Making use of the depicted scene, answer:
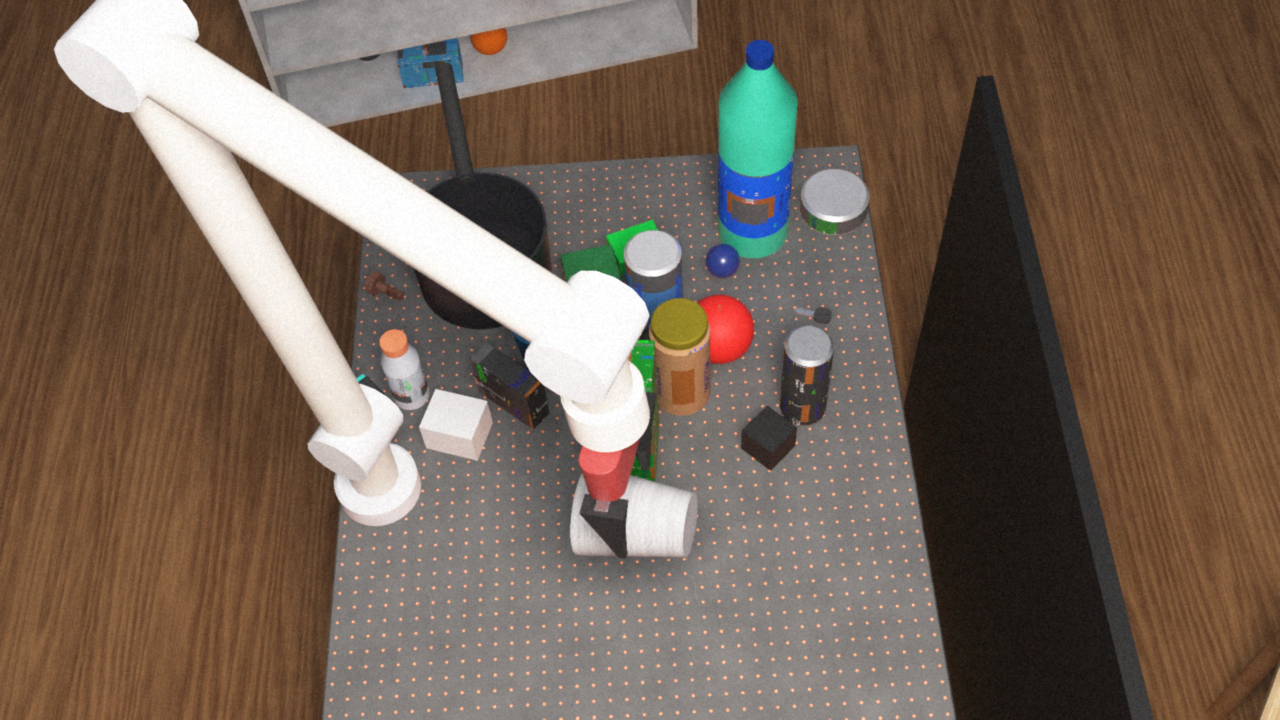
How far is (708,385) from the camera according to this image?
1592mm

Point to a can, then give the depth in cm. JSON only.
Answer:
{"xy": [806, 375], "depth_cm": 150.5}

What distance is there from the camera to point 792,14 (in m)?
3.015

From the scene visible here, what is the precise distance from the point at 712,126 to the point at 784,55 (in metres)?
0.250

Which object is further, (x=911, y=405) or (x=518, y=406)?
(x=911, y=405)

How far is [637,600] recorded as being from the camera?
58.72 inches

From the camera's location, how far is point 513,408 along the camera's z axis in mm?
1604

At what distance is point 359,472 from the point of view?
144.5 cm

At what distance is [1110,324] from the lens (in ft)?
8.350

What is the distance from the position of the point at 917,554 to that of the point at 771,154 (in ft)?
1.549

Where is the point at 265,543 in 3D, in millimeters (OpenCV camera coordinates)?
(-638, 312, 2377)

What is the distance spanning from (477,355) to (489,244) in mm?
542

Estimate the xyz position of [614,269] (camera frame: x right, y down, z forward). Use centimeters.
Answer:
(-3.1, -10.9, 168.4)

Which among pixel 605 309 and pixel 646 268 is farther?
pixel 646 268

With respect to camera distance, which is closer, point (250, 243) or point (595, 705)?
point (250, 243)

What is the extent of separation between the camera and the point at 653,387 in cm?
147.1

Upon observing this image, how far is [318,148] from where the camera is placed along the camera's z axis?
103.1 centimetres

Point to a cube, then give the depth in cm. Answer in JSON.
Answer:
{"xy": [768, 438], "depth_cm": 154.2}

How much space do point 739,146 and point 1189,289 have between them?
53.56 inches
